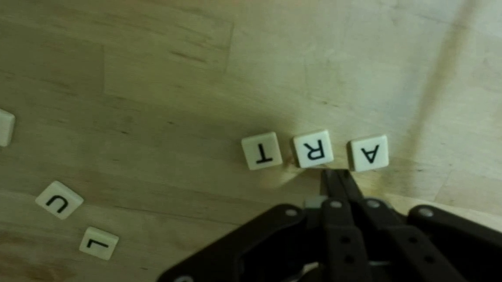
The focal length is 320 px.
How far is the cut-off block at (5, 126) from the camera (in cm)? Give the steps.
Physical size ~ 1.9 cm
Edges: (5, 110), (5, 146)
Size in pixels = 146 - 110 = 36 px
Distance from the camera = focal length * physical size / size in pixels = 320 * 1.9 / 36 = 16.9 cm
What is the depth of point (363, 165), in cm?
17.7
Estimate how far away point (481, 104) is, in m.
0.17
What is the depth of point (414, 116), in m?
0.17
